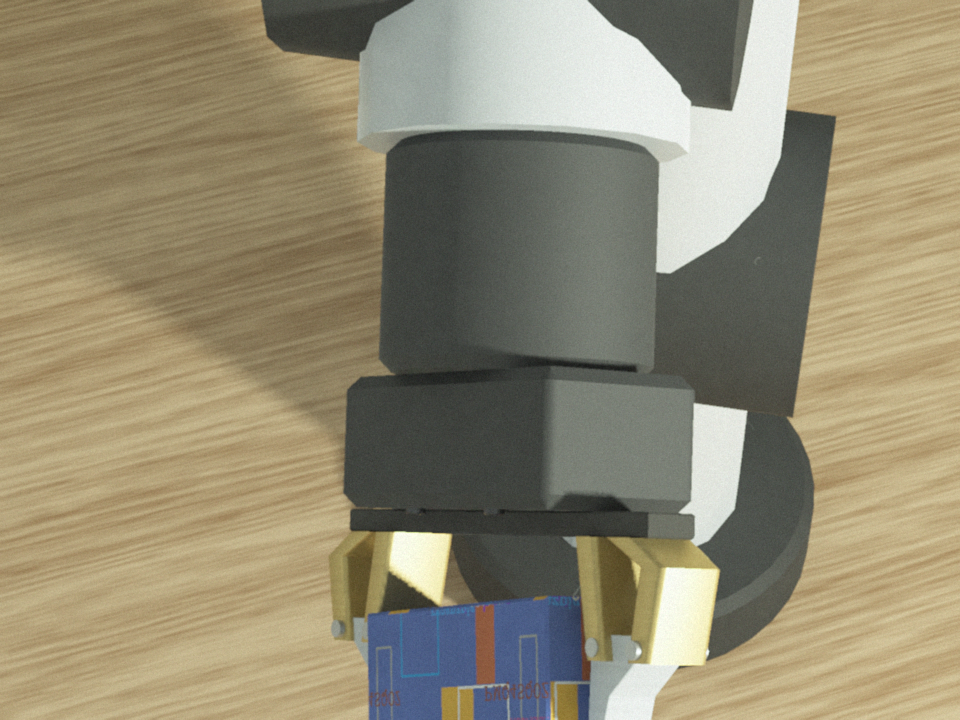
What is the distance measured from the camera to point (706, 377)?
1010 mm

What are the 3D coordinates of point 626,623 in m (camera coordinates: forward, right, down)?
(0.688, 0.034, 0.061)

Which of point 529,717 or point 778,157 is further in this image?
point 778,157

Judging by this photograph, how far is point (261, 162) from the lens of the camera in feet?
4.254

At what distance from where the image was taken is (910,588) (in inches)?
45.34

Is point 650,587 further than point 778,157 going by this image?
No

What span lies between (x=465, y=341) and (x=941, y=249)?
0.598 meters

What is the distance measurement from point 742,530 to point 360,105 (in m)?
0.429

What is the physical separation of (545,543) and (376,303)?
0.554 ft

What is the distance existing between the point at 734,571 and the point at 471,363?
1.397 ft

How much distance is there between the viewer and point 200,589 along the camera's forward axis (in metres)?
1.148

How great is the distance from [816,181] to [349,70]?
0.389 m

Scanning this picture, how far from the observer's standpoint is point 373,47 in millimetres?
723

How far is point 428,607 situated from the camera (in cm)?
77.0

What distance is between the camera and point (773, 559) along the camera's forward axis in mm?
1117

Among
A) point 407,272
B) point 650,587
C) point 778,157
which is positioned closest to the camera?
point 650,587

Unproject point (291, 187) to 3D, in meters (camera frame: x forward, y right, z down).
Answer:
(1.287, -0.081, -0.074)

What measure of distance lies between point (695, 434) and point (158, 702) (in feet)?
0.744

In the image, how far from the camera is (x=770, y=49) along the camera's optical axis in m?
0.929

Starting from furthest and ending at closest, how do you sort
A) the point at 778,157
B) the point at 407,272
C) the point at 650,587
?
the point at 778,157 > the point at 407,272 > the point at 650,587

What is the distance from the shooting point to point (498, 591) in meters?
1.119

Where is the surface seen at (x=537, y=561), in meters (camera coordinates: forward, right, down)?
(1.115, 0.021, 0.075)

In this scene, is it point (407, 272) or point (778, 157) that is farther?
point (778, 157)
